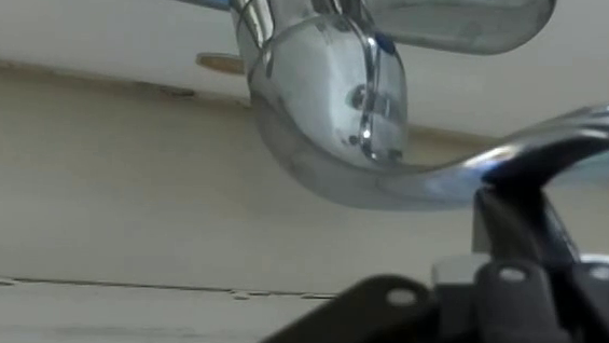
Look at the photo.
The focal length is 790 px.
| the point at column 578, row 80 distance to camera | 38.5 cm |
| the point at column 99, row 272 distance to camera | 31.1 cm |
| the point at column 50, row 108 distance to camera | 33.5 cm |
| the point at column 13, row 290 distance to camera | 29.7 cm |
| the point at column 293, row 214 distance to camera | 35.3 cm |
